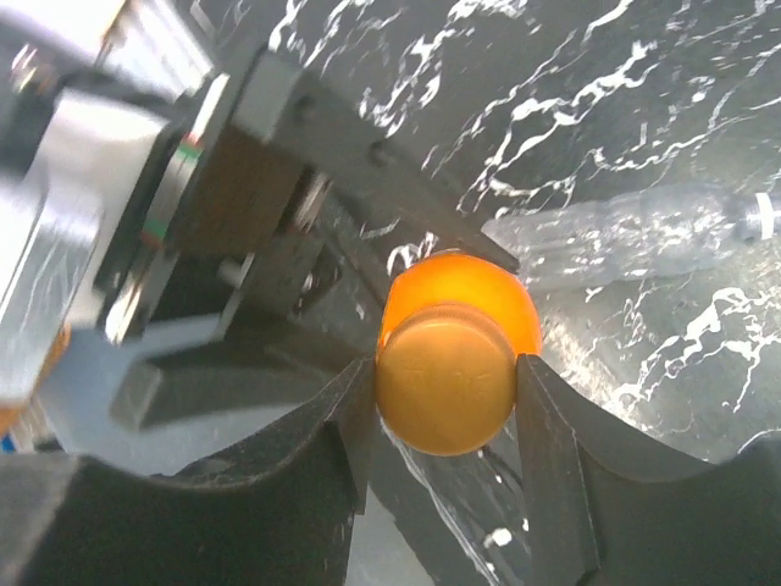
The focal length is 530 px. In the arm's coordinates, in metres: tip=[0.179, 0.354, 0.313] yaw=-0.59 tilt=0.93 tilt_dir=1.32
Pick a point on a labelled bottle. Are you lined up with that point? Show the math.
Labelled bottle: at (666, 231)
Where the gripper would land if lowered straight down: (446, 366)
Error right in the image: about 0.054 m
Error up in the image: about 0.059 m
Image right, in the arm's axes = (cos(yaw), sin(yaw)) = (cos(-0.59), sin(-0.59)) = (0.831, -0.556)
Image up, in the arm's axes = (-sin(yaw), cos(yaw)) = (0.556, 0.831)
Move = error right * image right + error up * image up = 0.054 * (0.831, -0.556) + 0.059 * (0.556, 0.831) = (0.078, 0.019) m
New position = tip + move = (0.179, 0.354) + (0.078, 0.019) = (0.257, 0.373) m
Length of the move = sqrt(0.078^2 + 0.019^2) = 0.080 m
Lined up (within 0.02 m)? 0.080 >= 0.02, so no
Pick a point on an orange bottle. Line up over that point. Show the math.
Orange bottle: at (461, 318)
Where the gripper would land if lowered straight down: (446, 366)
Error right in the image: about 0.006 m
Error up in the image: about 0.014 m
Image right, in the arm's axes = (cos(yaw), sin(yaw)) = (cos(-0.59), sin(-0.59)) = (0.831, -0.556)
Image up, in the arm's axes = (-sin(yaw), cos(yaw)) = (0.556, 0.831)
Move = error right * image right + error up * image up = 0.006 * (0.831, -0.556) + 0.014 * (0.556, 0.831) = (0.013, 0.008) m
New position = tip + move = (0.179, 0.354) + (0.013, 0.008) = (0.192, 0.362) m
Length of the move = sqrt(0.013^2 + 0.008^2) = 0.015 m
Lined up before the move (within 0.02 m)? 0.015 < 0.02, so yes
